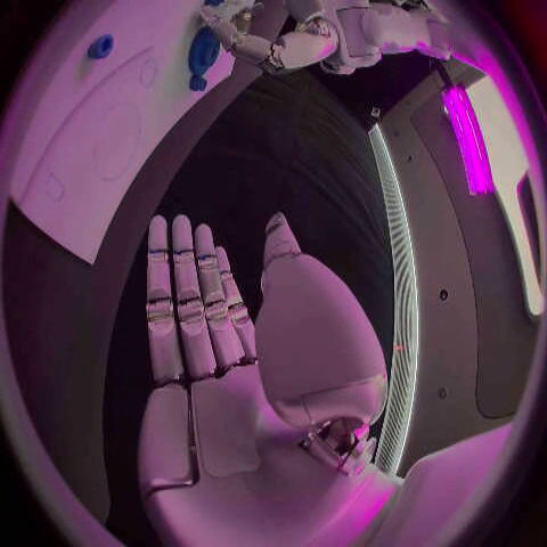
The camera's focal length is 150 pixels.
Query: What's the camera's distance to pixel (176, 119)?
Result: 15.6 centimetres, roughly.
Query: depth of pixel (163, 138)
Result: About 15.1 centimetres from the camera.
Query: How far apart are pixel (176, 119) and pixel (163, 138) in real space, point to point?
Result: roughly 3.2 centimetres
